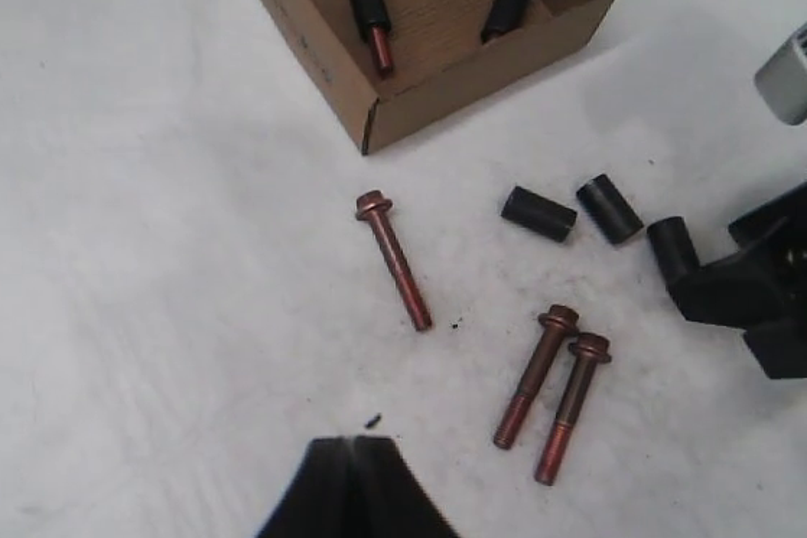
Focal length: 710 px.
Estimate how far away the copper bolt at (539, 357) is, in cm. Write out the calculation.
Actual size ≈ 7.1 cm
Edges: (494, 436), (568, 307)
Apparent size = √((568 − 494)² + (436 − 307)²) = 149 px
Depth = focal length × actual size ÷ apparent size = 710 × 7.1 ÷ 149 = 33.8 cm
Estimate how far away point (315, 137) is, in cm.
37.8
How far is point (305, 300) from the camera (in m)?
0.347
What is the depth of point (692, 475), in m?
0.335
